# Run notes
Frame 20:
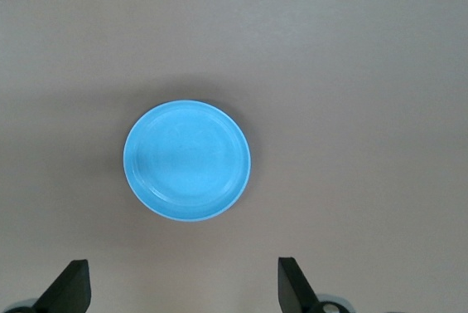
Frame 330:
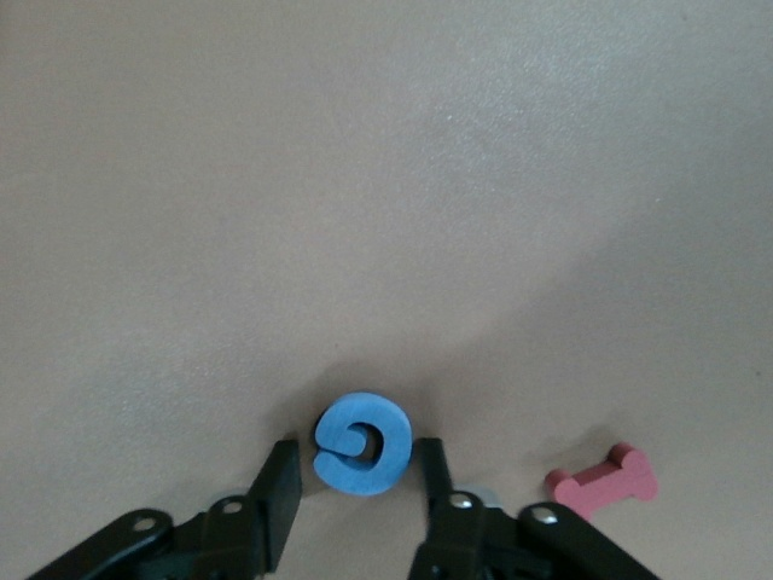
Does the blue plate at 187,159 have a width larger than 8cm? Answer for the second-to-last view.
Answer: Yes
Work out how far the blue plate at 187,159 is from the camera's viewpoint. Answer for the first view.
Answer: ~51.6cm
